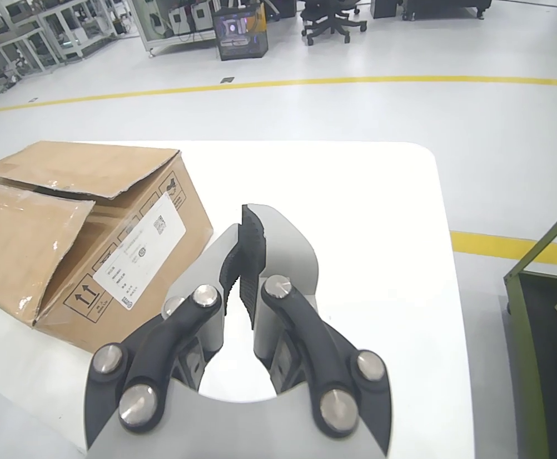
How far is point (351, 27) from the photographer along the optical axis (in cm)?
277.1

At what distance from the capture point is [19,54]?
3.418 metres

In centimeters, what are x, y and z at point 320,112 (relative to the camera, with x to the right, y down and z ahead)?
(27.8, -80.1, 183.1)

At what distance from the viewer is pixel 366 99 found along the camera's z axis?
6.141ft

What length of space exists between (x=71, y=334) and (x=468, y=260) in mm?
1211

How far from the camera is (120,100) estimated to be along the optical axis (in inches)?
94.36

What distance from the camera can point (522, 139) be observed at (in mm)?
1461

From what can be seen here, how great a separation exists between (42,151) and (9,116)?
380.8cm

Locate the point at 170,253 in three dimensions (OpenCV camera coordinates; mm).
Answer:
(-142, 32, 331)

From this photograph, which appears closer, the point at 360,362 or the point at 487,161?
the point at 360,362

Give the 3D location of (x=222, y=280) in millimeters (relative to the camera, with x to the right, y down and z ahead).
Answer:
(-21, 19, 96)

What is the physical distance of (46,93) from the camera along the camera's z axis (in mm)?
2900

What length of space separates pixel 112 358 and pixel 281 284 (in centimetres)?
5.2

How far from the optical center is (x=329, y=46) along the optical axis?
2564 mm

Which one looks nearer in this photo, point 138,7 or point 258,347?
point 258,347

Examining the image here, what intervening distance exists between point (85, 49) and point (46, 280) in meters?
5.451

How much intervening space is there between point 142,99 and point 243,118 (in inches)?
47.16

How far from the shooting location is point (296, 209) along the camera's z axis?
450 mm

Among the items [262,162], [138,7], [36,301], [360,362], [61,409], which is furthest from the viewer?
[138,7]

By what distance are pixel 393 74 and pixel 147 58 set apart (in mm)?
2962

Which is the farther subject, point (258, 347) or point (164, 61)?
point (164, 61)

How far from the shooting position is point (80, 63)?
350.7cm

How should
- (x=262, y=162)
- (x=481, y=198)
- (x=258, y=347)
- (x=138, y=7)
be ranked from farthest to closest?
(x=138, y=7)
(x=481, y=198)
(x=262, y=162)
(x=258, y=347)
